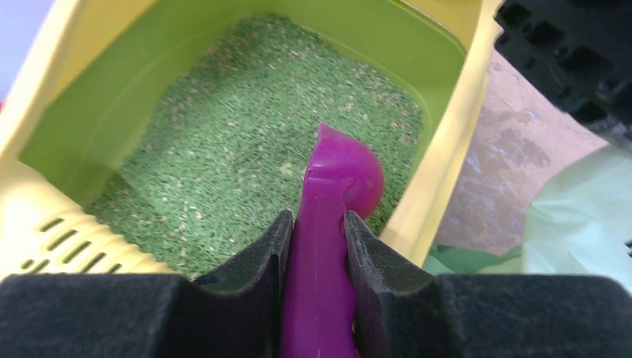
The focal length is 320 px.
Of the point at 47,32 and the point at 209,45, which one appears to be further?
the point at 209,45

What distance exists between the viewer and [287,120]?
1.033ft

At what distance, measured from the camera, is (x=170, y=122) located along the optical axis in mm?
303

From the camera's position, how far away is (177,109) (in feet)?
1.009

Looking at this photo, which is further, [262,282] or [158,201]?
[158,201]

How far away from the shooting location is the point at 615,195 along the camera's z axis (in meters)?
0.144

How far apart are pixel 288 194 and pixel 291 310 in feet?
0.640

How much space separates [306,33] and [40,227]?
0.289 meters

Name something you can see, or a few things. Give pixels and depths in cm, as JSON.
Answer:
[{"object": "box", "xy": [441, 145], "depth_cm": 16.9}, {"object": "scoop", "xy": [343, 175], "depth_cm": 17.3}]

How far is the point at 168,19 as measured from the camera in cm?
28.1

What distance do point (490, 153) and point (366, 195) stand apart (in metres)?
0.230

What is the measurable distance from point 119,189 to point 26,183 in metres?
0.085

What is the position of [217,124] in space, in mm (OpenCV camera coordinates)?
(-99, -56, 304)

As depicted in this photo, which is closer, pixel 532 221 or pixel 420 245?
pixel 532 221

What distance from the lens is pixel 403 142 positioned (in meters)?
0.322

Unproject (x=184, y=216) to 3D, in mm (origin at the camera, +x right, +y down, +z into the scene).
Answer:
(-114, 27, 266)

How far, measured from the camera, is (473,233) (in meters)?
0.309

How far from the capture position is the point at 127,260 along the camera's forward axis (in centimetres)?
19.1
